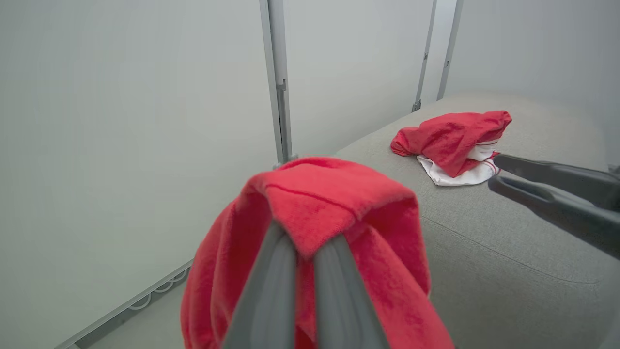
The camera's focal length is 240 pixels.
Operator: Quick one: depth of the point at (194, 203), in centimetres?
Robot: 63.0 cm
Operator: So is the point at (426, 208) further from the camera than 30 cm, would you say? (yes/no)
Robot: yes
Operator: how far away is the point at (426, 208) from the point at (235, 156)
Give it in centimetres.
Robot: 50.1 cm
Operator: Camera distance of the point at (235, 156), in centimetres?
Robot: 67.6 cm
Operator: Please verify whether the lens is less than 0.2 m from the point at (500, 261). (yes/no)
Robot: no
